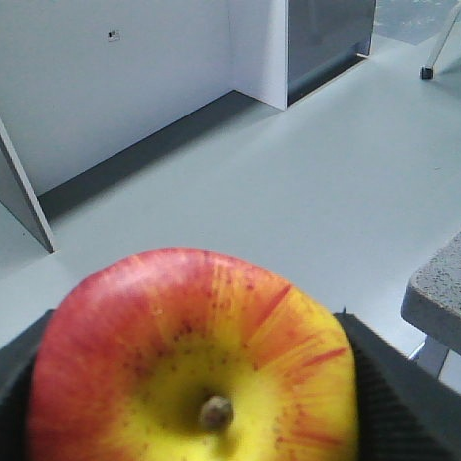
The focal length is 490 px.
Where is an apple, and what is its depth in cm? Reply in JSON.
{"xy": [187, 362], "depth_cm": 9.0}
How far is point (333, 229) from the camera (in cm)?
159.7
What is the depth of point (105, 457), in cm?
8.1
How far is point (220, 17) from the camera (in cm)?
209.9
